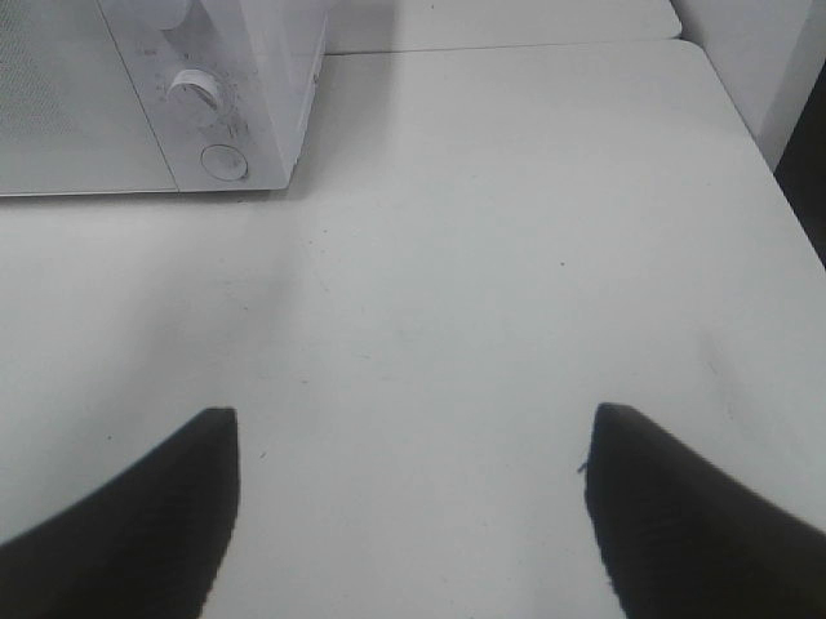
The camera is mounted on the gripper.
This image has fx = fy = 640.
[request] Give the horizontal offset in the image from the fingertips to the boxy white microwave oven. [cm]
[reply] 19.6 to the left
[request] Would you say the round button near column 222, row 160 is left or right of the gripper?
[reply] left
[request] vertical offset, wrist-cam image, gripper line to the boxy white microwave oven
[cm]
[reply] 3.2 up
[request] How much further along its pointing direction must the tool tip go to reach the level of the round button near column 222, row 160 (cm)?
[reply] 41.6
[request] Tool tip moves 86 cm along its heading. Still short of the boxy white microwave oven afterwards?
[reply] no
